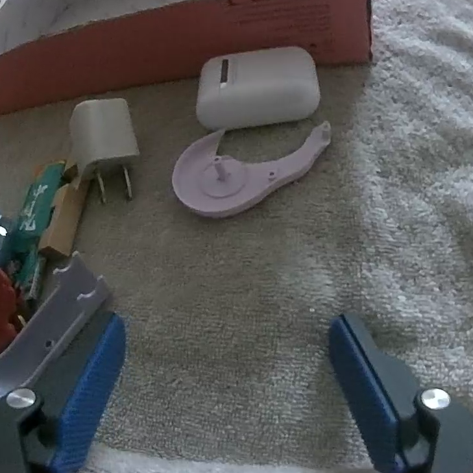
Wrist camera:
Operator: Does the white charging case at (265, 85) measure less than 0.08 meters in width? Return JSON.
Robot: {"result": true}
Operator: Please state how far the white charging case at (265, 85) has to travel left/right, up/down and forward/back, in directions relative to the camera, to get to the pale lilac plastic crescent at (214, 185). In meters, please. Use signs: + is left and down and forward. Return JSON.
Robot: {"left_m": 0.021, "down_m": 0.043, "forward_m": -0.001}
